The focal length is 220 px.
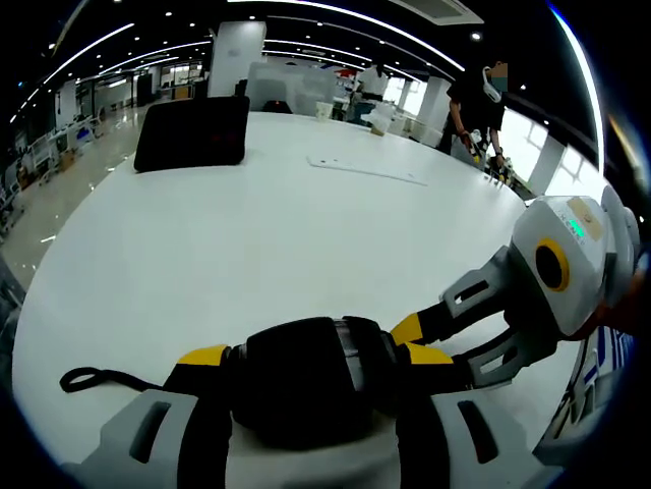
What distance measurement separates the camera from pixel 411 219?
33.8 cm

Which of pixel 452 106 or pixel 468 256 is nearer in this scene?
pixel 468 256

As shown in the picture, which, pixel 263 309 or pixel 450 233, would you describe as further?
pixel 450 233

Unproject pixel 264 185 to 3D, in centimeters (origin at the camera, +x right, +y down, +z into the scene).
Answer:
(-8.7, -9.8, 31.8)

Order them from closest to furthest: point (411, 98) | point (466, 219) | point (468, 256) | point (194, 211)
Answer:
point (194, 211)
point (468, 256)
point (466, 219)
point (411, 98)

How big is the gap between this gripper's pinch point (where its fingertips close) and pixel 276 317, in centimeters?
6.8

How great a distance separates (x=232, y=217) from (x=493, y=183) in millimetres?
1514

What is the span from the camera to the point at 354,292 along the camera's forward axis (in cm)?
20.6

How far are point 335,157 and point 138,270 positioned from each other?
1.486 ft

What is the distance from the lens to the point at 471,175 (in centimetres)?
87.5

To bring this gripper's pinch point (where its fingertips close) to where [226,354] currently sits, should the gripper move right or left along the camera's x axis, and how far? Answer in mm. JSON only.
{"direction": "left", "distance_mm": 49}

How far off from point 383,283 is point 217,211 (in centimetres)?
22.0

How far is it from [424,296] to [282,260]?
0.162 m

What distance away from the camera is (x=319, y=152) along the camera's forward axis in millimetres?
486

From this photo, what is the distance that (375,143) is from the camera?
2.344 feet

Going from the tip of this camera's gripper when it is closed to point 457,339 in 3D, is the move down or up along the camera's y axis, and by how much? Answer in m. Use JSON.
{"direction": "down", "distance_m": 0.038}

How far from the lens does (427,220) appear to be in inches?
13.85

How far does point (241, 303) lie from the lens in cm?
17.1

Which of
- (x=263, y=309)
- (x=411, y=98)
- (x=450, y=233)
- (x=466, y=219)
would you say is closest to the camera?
(x=263, y=309)

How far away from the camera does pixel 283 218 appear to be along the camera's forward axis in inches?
10.49

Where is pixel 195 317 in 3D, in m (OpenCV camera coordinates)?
(-0.103, 0.056, 0.150)

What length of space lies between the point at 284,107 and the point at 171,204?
2.891 feet

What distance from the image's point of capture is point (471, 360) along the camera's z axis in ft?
0.325

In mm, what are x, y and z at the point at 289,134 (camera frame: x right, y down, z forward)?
(-93, -336, 568)

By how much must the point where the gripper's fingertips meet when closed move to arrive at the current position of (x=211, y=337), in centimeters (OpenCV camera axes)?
(-8.9, 1.0, 2.6)

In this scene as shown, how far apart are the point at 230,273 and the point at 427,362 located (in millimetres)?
176
